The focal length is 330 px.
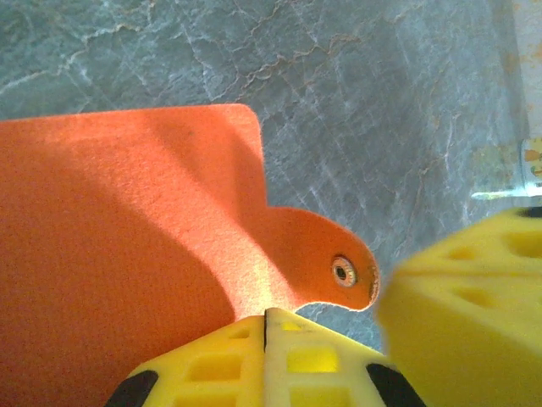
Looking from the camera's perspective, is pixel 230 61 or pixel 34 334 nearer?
pixel 34 334

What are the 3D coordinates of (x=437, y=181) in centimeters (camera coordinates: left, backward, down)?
(-11.3, -22.0, -1.5)

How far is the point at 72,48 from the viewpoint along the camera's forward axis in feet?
0.249

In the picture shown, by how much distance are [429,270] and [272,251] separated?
5.2 cm

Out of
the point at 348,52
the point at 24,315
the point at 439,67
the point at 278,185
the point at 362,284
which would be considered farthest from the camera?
the point at 439,67

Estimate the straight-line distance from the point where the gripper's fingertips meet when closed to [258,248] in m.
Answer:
0.023

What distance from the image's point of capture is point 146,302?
0.256 feet

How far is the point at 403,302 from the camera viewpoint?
6.1cm

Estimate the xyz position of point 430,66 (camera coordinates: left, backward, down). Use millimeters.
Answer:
(-111, -224, -93)

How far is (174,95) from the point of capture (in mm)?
93

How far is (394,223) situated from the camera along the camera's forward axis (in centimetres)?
17.5

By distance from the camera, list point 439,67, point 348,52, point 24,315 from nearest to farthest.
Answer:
point 24,315 < point 348,52 < point 439,67

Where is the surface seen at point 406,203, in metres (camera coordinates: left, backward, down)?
(-0.079, -0.187, -0.001)

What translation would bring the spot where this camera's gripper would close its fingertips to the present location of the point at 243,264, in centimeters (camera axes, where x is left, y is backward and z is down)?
(0.8, -0.4, -1.7)

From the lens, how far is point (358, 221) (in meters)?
0.152

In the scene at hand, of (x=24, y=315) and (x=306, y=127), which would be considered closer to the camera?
(x=24, y=315)

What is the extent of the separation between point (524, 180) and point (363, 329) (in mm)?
383

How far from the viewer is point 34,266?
6.4 cm

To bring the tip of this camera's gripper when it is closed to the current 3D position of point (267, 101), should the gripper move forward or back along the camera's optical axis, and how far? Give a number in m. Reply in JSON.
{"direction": "forward", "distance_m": 0.024}

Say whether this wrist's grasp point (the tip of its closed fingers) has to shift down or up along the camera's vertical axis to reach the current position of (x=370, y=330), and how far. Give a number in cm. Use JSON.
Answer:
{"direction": "down", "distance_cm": 2.4}

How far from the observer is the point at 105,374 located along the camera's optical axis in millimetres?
72

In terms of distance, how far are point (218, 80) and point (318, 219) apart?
0.053m

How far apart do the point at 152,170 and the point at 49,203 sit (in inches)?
0.89

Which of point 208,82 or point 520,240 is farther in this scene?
point 208,82

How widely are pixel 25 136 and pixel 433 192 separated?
214mm

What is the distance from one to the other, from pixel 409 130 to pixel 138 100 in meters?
0.161

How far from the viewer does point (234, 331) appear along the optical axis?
3.06 inches
